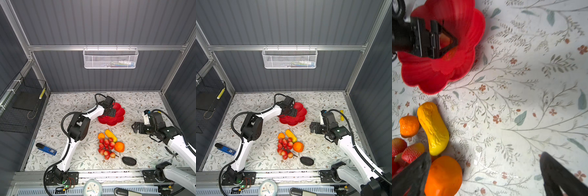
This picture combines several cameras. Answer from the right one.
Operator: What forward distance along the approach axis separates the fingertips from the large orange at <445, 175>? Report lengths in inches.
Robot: 2in along the approach axis.
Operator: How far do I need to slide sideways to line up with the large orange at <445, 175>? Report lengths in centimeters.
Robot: Roughly 7cm left.
